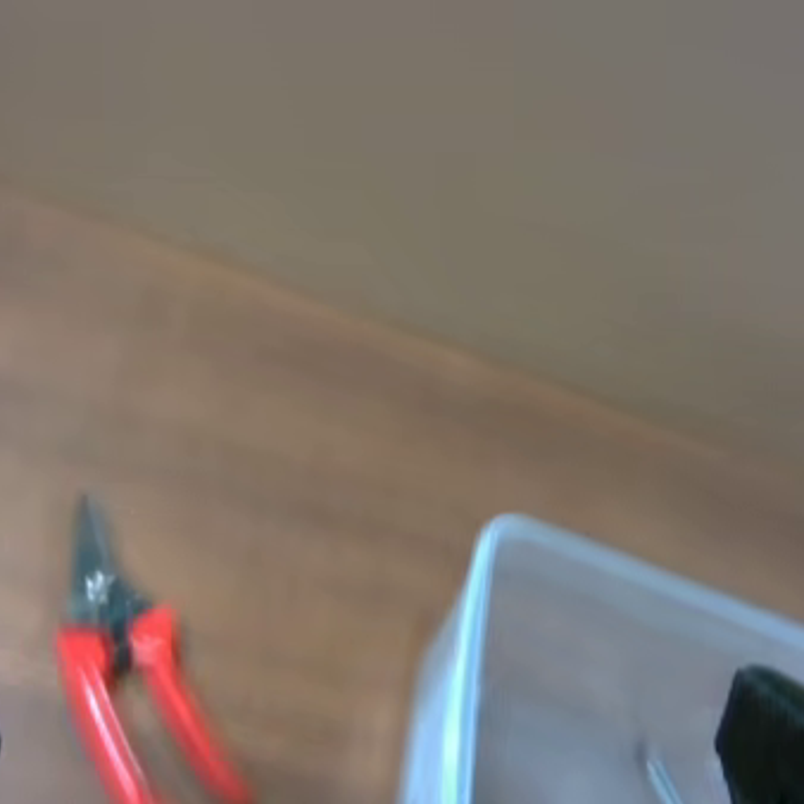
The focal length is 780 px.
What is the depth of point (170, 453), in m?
0.44
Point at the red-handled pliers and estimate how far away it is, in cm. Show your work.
Location: (115, 641)
Edges: (68, 698), (179, 651)
Size in pixels = √((179 − 68)² + (698 − 651)²) = 121 px
True size ≈ 5.0 cm
Depth = focal length × true size / size in pixels = 780 × 5.0 / 121 = 32.2 cm
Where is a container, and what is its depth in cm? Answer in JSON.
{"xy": [586, 655], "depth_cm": 37.4}
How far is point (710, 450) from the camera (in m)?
0.65
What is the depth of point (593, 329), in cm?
62.3
